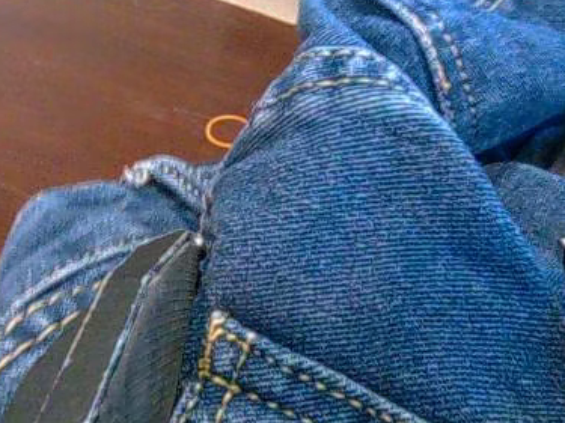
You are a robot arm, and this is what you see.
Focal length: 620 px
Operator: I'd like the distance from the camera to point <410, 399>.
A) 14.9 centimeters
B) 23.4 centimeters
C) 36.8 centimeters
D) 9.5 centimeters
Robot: D
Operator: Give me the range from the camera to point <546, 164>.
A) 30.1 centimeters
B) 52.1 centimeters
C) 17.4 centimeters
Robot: C
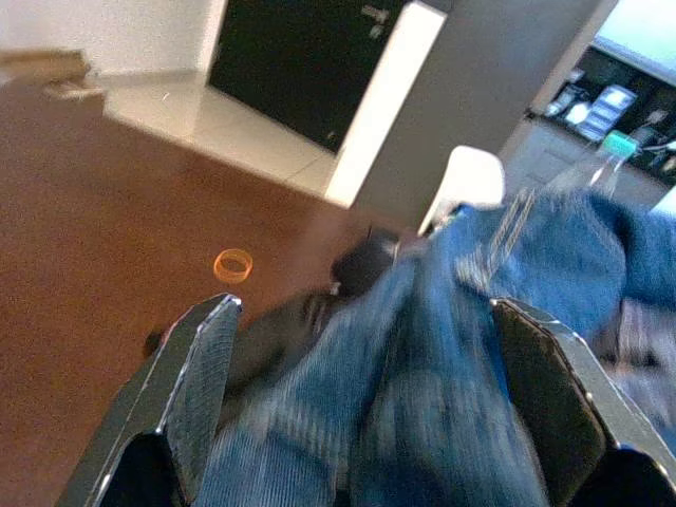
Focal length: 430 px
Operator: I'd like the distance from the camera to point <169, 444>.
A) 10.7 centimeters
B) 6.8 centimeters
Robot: B
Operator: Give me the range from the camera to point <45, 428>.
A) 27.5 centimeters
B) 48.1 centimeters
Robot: A
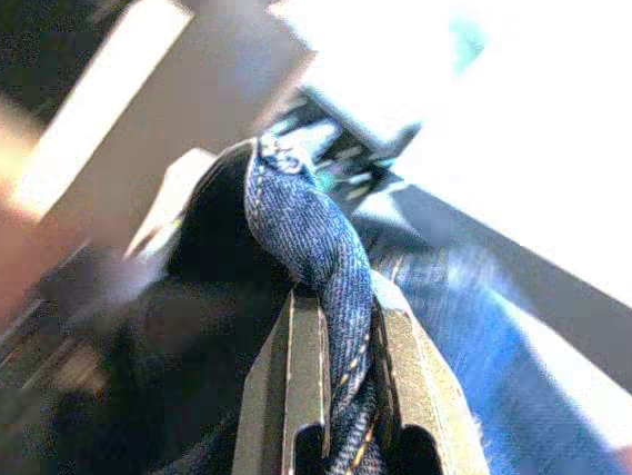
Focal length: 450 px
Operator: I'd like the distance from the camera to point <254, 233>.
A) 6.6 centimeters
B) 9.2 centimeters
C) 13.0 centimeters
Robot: B
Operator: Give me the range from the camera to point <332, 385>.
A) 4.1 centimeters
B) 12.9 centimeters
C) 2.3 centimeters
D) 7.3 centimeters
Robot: D
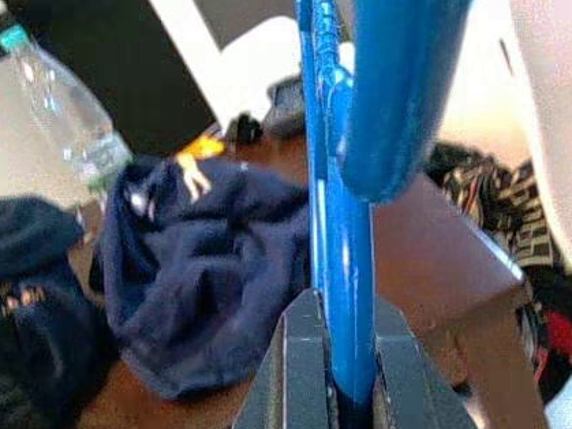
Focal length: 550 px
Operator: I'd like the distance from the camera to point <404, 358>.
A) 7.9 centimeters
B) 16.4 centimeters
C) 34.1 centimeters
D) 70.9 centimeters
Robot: A
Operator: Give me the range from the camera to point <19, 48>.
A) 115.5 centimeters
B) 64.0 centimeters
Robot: B
